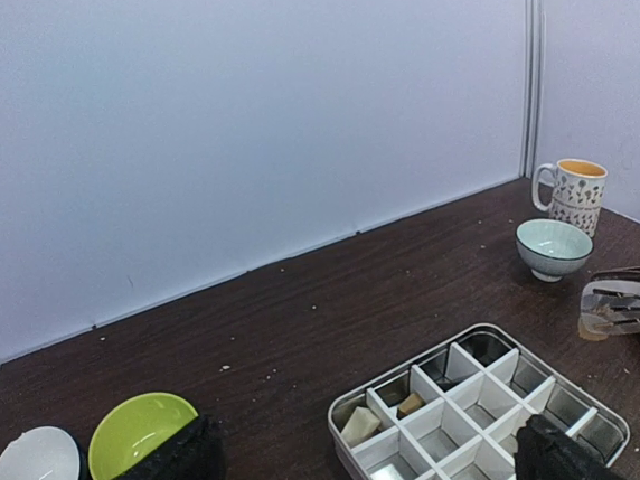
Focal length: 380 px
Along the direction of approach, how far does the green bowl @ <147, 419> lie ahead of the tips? 12.9 cm
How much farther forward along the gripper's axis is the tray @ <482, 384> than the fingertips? 16.7 cm
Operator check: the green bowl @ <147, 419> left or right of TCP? left
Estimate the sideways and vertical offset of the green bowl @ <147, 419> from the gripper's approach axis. left by 20.9 cm / down by 18.1 cm
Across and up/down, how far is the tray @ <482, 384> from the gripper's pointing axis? right by 9.9 cm / down by 15.1 cm
